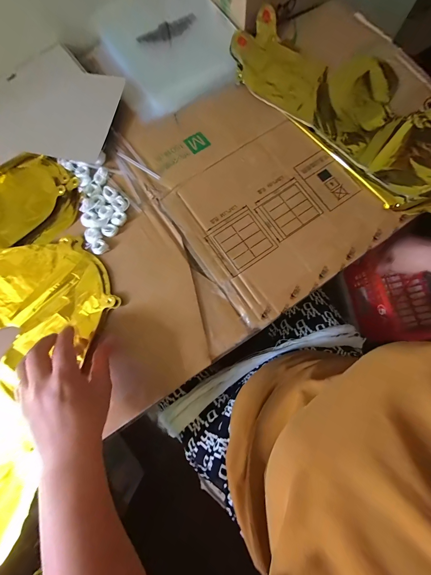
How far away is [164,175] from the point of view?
38.3 centimetres

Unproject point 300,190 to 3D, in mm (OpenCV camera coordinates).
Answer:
(132, -150, 381)

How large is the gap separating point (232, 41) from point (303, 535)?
0.636 metres

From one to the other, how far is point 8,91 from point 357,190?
1.981 ft

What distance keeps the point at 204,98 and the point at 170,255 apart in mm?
282

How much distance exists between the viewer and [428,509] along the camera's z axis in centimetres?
13.5

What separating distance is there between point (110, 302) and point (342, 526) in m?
0.313

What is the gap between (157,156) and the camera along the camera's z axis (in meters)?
0.394

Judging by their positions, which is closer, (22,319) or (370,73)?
(22,319)

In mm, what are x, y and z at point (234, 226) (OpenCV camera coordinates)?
(28, -92, 367)

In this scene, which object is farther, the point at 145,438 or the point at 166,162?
the point at 145,438

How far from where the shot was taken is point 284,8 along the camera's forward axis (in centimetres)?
45.2

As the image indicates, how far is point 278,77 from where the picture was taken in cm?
41.7

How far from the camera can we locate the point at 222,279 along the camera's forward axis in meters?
0.352

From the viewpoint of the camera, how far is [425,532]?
129 mm

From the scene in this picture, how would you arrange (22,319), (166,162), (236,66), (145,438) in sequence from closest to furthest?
(22,319), (166,162), (236,66), (145,438)

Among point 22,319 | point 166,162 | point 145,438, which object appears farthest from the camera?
point 145,438

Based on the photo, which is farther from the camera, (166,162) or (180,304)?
(166,162)

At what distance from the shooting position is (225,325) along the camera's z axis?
1.125 ft

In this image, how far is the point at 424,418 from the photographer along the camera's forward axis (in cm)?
18.1

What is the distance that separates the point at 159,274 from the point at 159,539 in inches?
15.58

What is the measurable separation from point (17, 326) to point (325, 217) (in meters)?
0.465

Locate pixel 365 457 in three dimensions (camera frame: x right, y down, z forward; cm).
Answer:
(10.8, 12.3, 17.7)
